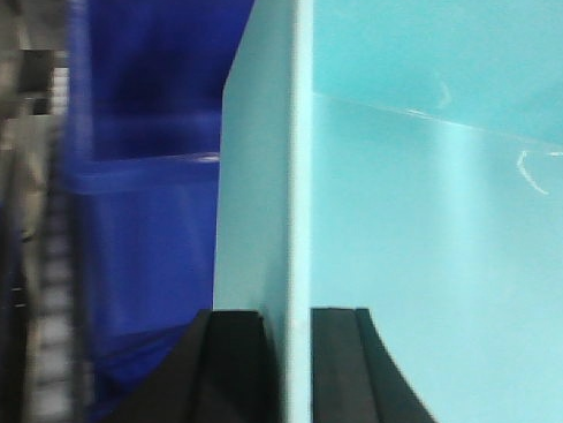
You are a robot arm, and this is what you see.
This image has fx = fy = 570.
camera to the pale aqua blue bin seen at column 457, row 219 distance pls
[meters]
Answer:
0.239 meters, roughly.
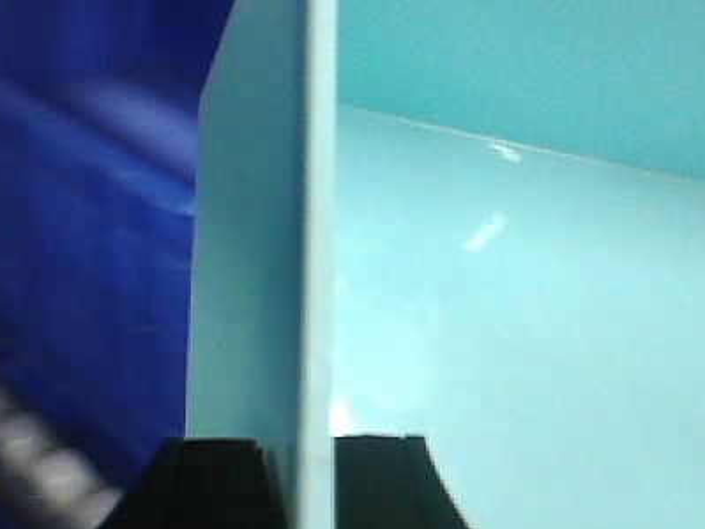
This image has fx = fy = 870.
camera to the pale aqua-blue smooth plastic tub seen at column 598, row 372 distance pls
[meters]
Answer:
0.222 meters, roughly.
